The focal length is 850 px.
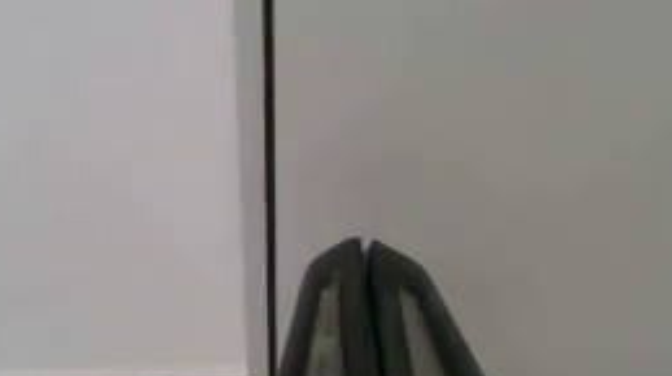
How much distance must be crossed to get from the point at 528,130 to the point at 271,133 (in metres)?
0.081

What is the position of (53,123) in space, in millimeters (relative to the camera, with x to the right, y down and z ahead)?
(-190, -43, 573)

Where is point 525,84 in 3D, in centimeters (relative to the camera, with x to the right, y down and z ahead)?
(5.7, -3.1, 26.6)

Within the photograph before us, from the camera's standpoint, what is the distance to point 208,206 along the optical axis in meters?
0.621

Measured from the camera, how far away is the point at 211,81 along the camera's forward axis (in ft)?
1.860

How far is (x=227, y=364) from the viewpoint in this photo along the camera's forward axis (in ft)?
2.331

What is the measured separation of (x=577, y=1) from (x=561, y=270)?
10.2 centimetres

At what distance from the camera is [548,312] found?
323 mm

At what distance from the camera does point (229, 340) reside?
0.697 meters

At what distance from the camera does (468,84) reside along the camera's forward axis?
26.2 centimetres

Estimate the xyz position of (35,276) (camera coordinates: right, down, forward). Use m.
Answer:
(-0.232, 0.068, 0.643)

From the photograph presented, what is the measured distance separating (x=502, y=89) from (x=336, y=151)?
5.3 cm

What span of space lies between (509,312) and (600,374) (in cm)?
6.0

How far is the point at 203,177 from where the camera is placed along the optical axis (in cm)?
60.8

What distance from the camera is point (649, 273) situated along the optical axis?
0.320m

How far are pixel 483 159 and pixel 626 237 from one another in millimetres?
68

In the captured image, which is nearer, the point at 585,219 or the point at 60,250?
the point at 585,219

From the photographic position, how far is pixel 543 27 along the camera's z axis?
256 millimetres

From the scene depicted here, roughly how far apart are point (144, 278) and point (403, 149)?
42.7 centimetres
